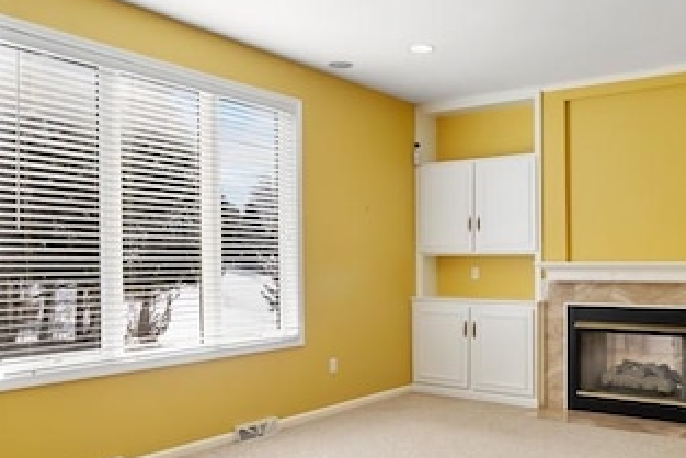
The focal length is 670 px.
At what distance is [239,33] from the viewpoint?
4.65 meters

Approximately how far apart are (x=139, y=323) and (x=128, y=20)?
1.78 meters

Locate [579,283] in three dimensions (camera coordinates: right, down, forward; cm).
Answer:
(197, 46, 539)

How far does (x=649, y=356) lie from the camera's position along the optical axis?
5.10 m

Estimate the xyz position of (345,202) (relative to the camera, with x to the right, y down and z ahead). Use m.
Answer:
(0.04, -0.21, 5.66)

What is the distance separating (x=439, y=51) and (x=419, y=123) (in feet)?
5.47

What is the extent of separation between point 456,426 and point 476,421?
217mm

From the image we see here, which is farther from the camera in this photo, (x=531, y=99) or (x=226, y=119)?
(x=531, y=99)

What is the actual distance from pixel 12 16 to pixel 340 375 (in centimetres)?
336

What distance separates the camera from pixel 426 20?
4.26 meters

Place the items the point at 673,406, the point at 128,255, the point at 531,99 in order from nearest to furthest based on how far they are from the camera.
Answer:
the point at 128,255, the point at 673,406, the point at 531,99

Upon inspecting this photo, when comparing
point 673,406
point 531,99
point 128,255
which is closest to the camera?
point 128,255

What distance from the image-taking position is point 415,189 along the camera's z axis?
643 centimetres

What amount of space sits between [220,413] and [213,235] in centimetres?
119

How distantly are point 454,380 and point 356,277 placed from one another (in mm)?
1350

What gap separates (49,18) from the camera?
12.6 ft

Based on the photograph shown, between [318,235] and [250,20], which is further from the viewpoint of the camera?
[318,235]

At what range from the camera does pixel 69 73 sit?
393 cm

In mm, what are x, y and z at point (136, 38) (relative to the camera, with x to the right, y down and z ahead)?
(-1195, -1118, 4238)

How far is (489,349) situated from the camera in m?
5.79

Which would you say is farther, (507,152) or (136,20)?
(507,152)

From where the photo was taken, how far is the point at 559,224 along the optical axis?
5571 millimetres

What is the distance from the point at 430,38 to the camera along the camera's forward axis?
4582mm
